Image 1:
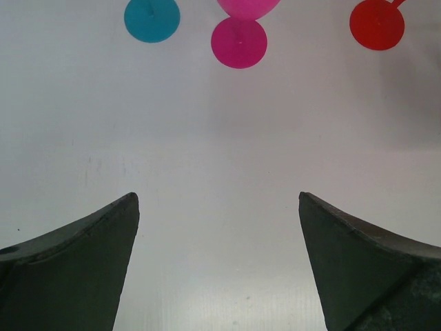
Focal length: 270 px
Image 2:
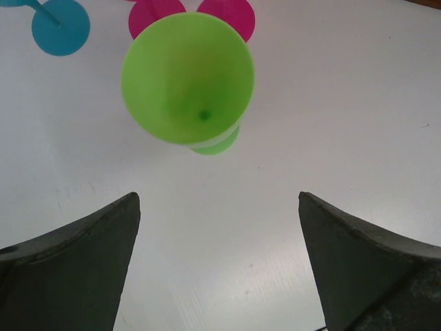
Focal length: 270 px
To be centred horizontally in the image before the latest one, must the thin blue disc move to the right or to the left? right
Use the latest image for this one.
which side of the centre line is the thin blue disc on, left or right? left
